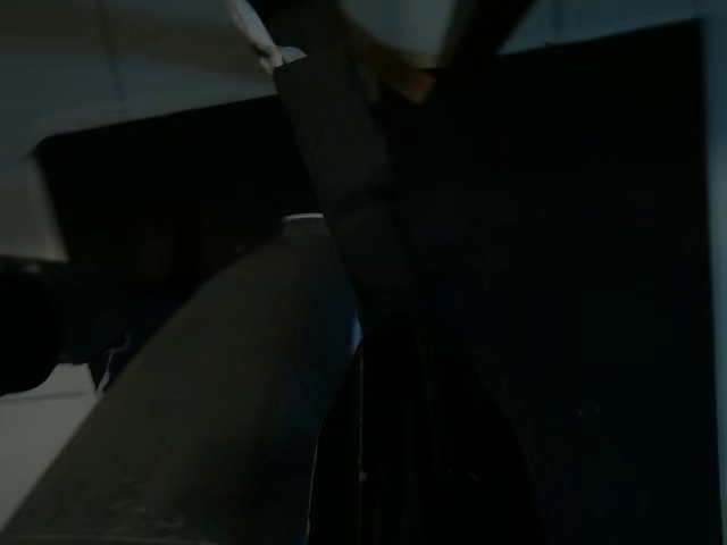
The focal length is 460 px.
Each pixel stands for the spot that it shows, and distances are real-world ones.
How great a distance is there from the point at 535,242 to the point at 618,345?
16.2 cm

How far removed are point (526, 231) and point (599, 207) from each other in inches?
3.54

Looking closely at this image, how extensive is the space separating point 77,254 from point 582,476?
0.714m

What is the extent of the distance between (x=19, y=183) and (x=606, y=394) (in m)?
0.806

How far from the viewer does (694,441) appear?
22.06 inches

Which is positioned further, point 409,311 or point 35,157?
point 35,157

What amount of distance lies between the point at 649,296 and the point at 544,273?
0.127 metres

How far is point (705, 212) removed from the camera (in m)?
0.541

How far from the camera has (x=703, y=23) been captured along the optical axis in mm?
525

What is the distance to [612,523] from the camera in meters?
0.578

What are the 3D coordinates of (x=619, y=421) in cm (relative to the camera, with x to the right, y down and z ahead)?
(31.6, 19.3, 56.6)

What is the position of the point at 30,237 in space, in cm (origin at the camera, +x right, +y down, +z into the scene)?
(-44.7, -3.7, 61.1)

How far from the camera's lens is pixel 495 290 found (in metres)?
0.564

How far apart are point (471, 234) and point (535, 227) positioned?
0.250ft

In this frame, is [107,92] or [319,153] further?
[107,92]

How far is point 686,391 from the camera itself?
1.825 feet

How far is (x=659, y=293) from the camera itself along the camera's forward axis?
55.0cm

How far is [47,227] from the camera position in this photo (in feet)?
2.004

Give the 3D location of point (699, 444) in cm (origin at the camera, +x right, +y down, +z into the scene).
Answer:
(40.9, 21.9, 56.0)

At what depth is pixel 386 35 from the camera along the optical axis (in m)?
0.552
